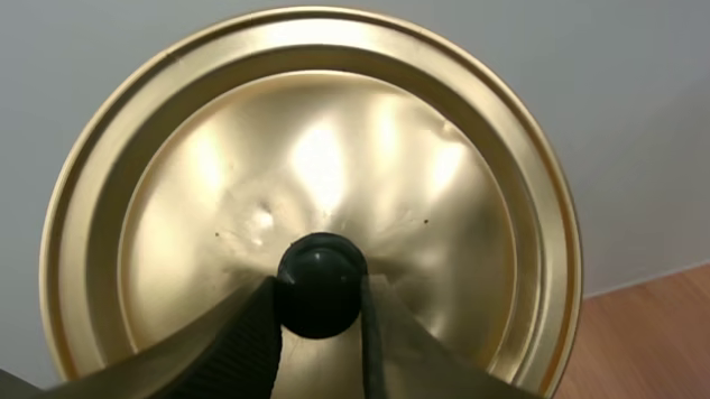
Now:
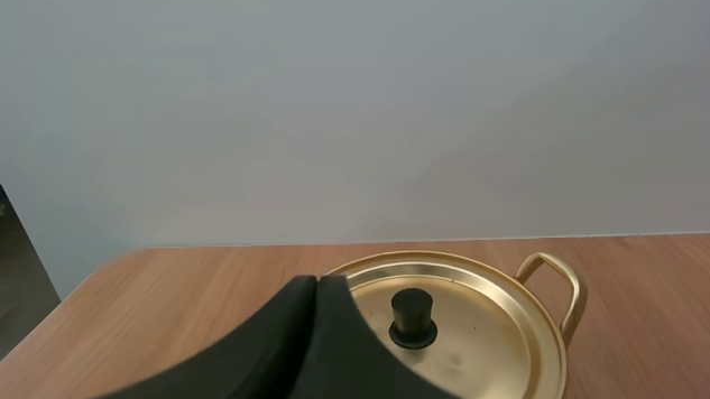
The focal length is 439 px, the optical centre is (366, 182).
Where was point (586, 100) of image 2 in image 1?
[598, 210]
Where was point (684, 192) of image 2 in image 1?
[696, 242]
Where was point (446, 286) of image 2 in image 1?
out of view
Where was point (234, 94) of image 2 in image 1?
hidden
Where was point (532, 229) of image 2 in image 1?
hidden
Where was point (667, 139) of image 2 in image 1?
[677, 214]
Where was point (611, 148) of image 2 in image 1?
[626, 234]
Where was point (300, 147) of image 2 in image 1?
hidden
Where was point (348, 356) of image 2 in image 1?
on the gripper
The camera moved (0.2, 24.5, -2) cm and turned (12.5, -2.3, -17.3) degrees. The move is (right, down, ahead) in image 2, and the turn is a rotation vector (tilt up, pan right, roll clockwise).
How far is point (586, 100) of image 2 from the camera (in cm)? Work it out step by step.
Same point in image 1: (598, 210)
Lens distortion: small
With the camera's turn undone = (598, 210) rotated by (-12.5, 2.3, 17.3) degrees = (600, 387)
Shift in y = 387 - 100 = 287 px
Pixels from centre = 387 - 182 = 205 px
Depth = (focal length * move down - pixels from centre * move ahead) / shift = (439 * 24.5 - 205 * (-2)) / 287 = (10755.5 - (-410)) / 287 = 11165.5 / 287 = 38.9 cm
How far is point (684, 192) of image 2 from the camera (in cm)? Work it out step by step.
Same point in image 1: (696, 242)
Lens distortion: small
With the camera's turn undone = (696, 242) rotated by (-12.5, 2.3, 17.3) degrees = (702, 460)
Shift in y = 460 - 192 = 268 px
Pixels from centre = 460 - 182 = 278 px
Depth = (focal length * move down - pixels from centre * move ahead) / shift = (439 * 24.5 - 278 * (-2)) / 268 = (10755.5 - (-556)) / 268 = 11311.5 / 268 = 42.2 cm
